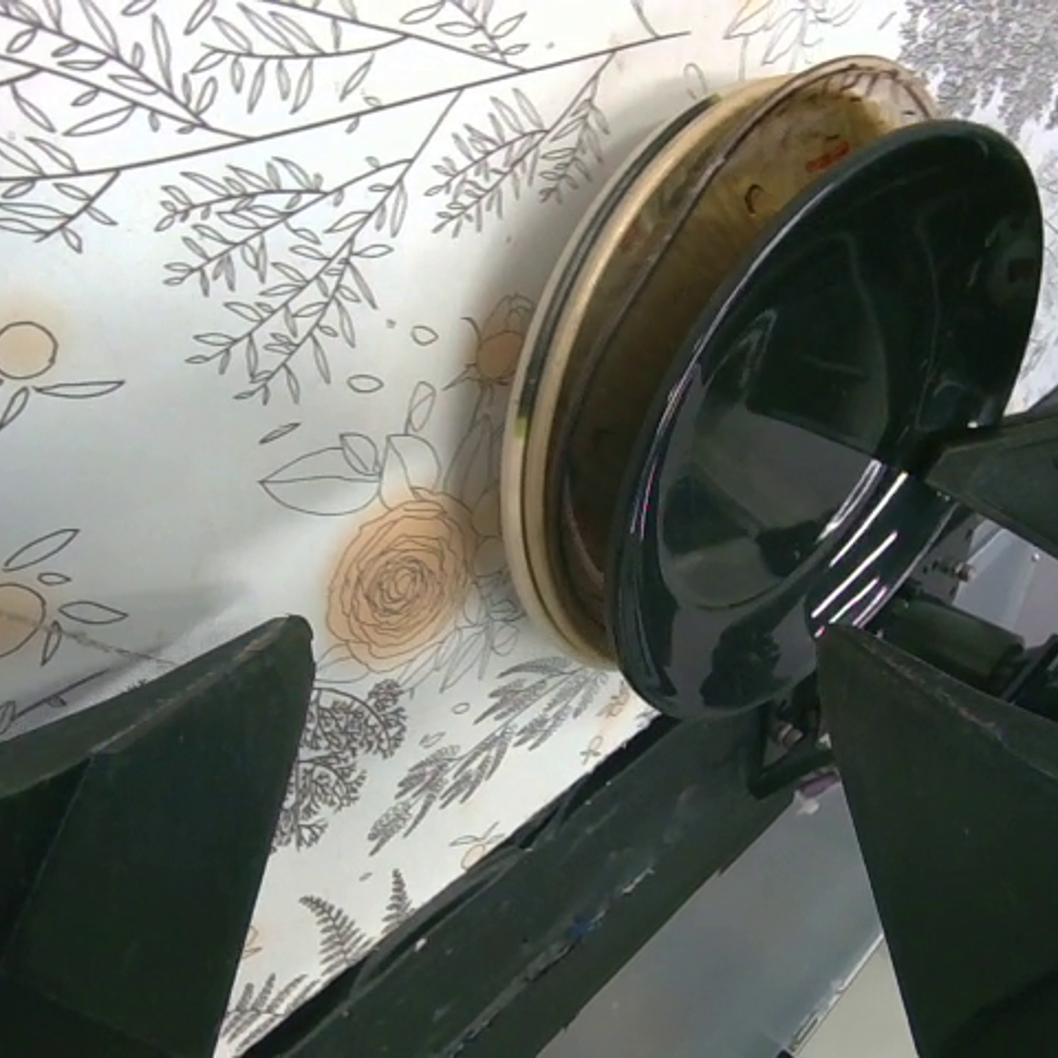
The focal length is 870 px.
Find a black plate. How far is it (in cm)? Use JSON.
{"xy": [865, 336], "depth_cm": 22.8}
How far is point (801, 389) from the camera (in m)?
0.228
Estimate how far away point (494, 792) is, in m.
0.246
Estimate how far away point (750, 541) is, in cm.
23.4
